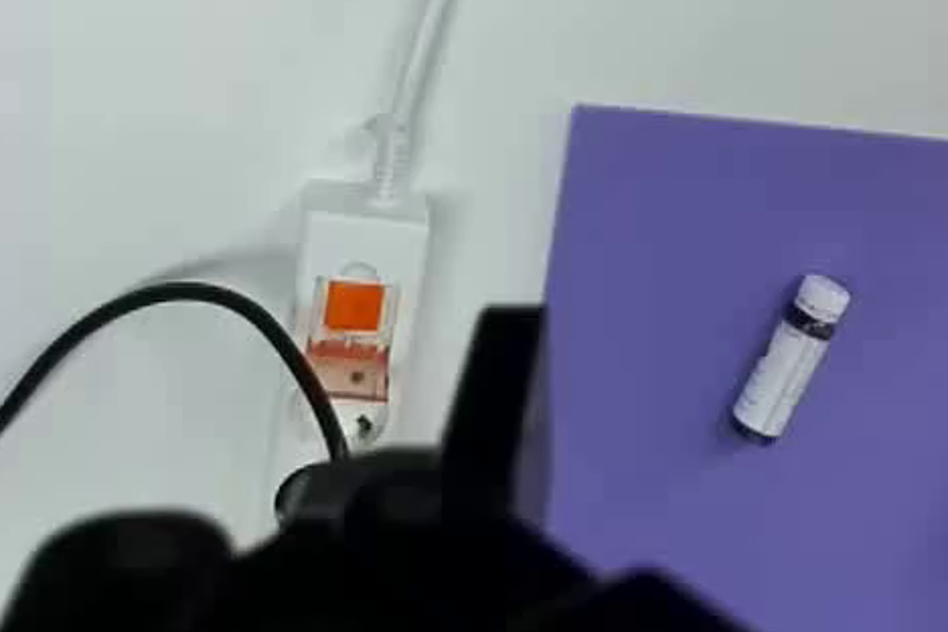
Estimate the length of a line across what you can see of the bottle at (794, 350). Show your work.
Actual size ≈ 8.1 cm
Edges: (748, 438), (831, 280)
Apparent size = √((831 - 748)² + (438 - 280)²) = 178 px
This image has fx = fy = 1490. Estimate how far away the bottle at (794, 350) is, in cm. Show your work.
Depth = focal length · actual size / apparent size = 1490 · 8.1 / 178 = 67.8 cm
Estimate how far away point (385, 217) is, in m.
0.595
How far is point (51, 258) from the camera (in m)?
0.593
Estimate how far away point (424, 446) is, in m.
0.644
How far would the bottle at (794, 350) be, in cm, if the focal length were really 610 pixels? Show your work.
Depth = focal length · actual size / apparent size = 610 · 8.1 / 178 = 27.8 cm
